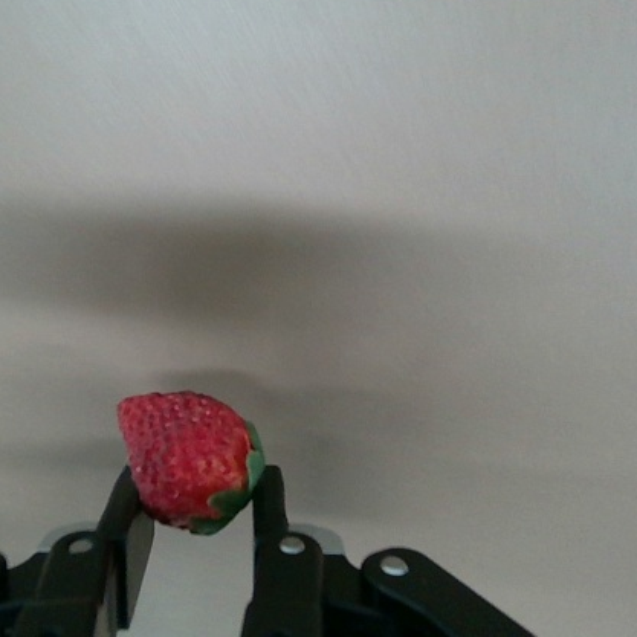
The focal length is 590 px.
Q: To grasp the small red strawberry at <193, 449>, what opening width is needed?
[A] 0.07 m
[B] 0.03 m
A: [B]
